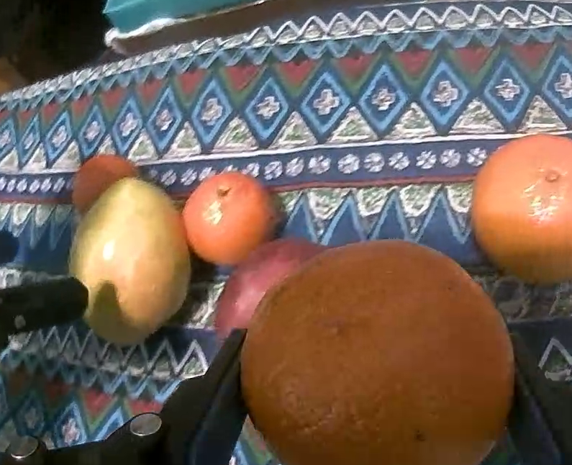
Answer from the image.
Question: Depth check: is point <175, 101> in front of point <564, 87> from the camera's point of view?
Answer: no

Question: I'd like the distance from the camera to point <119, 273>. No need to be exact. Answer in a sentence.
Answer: Seen from the camera, point <119, 273> lies at a depth of 194 millimeters.

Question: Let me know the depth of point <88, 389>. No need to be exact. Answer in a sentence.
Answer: Point <88, 389> appears at a camera distance of 234 millimeters.

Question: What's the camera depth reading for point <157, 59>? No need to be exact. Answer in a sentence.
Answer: From where the picture was taken, point <157, 59> is about 289 millimeters away.

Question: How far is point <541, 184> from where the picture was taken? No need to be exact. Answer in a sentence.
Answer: Point <541, 184> sits 149 millimeters from the camera.

